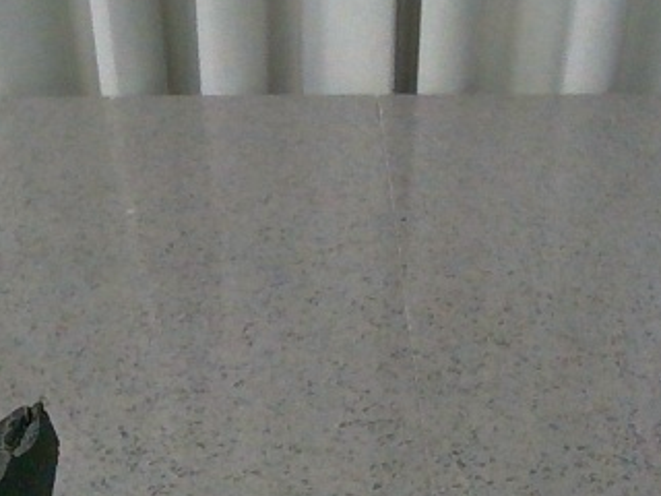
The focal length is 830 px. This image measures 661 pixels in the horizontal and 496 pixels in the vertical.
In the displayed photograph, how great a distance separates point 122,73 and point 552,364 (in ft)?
1.482

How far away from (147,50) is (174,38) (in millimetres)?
29

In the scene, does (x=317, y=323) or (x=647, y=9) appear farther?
(x=647, y=9)

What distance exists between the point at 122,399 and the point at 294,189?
0.689ft

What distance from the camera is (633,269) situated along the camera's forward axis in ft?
1.455

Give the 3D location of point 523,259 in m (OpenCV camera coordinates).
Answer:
(0.104, 0.006, 0.450)

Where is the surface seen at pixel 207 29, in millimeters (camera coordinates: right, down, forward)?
(-100, -176, 661)

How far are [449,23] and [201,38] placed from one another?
20.0 centimetres

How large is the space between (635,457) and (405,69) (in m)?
0.439

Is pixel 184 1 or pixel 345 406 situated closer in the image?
pixel 345 406

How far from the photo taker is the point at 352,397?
35.0 centimetres

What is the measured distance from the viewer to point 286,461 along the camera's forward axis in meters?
0.317

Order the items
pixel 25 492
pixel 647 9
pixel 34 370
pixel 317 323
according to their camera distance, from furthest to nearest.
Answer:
pixel 647 9 > pixel 317 323 > pixel 34 370 > pixel 25 492

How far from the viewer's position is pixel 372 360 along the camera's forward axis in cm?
37.2

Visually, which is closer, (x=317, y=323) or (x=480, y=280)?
(x=317, y=323)

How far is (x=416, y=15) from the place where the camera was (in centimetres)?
67.2

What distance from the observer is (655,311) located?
0.409 meters

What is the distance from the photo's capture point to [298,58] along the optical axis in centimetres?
69.4

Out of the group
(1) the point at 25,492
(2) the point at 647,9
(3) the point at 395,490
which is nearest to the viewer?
(1) the point at 25,492

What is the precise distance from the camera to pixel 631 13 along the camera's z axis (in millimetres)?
665

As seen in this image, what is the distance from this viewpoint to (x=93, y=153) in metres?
0.561

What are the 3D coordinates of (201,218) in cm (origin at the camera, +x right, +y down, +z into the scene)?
(-7.6, -1.8, 48.4)

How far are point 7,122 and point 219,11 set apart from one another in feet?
0.611
